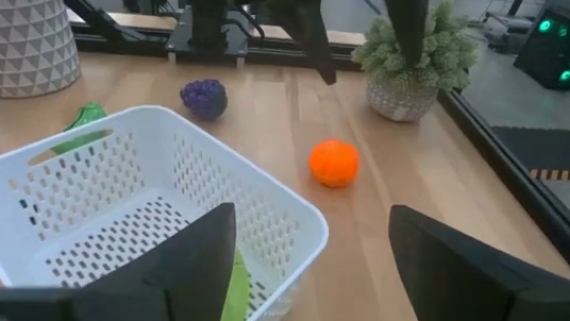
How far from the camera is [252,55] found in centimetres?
57.1

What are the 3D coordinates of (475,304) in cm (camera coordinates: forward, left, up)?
(6.9, -3.9, -2.9)

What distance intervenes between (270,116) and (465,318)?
1.319 ft

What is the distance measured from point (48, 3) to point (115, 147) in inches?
9.85

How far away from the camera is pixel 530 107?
8.519ft

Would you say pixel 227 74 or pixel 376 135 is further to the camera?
pixel 227 74

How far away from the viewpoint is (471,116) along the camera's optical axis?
1.595ft

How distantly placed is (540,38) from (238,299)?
3805 millimetres

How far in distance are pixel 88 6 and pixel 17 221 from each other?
393 millimetres

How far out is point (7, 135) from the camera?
36.7cm

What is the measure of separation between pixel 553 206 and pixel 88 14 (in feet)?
2.120

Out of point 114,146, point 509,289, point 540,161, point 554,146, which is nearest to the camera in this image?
point 509,289

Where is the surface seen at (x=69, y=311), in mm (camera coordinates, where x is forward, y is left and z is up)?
(35, 23, -16)

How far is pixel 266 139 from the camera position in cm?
41.8

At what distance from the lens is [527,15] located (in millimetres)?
3742

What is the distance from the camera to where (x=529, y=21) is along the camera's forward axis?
361.4 cm

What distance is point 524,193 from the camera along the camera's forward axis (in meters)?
0.374

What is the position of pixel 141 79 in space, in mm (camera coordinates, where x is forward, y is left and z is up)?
(497, 209, 118)

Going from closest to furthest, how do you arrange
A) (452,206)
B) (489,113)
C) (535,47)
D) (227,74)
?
1. (452,206)
2. (227,74)
3. (489,113)
4. (535,47)

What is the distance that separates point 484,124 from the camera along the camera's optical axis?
18.33 inches

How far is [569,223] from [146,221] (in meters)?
0.399

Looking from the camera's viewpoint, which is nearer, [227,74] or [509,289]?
[509,289]

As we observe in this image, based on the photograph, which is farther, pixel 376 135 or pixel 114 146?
pixel 376 135
